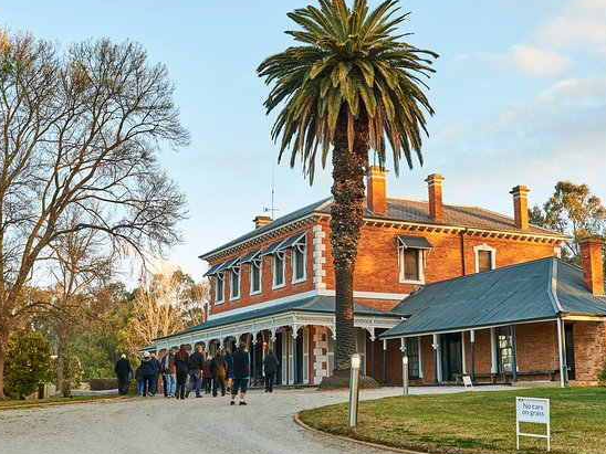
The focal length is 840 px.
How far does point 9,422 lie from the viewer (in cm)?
1829

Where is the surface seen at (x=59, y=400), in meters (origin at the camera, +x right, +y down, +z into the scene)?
(-7.80, 5.56, 26.99)

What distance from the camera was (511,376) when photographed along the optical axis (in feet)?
98.0

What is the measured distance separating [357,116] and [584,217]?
3817cm

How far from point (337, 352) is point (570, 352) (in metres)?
8.53

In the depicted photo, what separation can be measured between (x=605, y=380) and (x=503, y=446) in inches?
453

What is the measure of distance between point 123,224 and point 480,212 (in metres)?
20.3

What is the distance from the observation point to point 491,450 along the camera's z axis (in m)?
11.0

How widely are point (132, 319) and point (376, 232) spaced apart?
30.9 metres

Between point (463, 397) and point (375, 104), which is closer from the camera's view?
point (463, 397)

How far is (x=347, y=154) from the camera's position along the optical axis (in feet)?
89.7

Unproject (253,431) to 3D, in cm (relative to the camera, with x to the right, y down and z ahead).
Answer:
(-88, 367, 1498)

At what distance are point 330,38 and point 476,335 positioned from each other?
13037 mm

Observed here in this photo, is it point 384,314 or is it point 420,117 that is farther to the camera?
point 384,314

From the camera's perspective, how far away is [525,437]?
1177 cm

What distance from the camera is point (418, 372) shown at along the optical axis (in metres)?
35.2

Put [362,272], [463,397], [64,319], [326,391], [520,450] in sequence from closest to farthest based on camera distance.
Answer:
[520,450] < [463,397] < [326,391] < [64,319] < [362,272]

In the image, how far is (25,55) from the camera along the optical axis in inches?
1132

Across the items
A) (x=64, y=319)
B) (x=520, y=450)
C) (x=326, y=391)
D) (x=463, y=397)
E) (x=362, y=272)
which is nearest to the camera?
(x=520, y=450)

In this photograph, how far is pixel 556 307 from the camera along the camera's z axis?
2715 centimetres

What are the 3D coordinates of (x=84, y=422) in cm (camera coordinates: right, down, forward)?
(-454, 408, 1753)

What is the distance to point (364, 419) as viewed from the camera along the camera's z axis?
49.5ft

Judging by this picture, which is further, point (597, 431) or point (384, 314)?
point (384, 314)
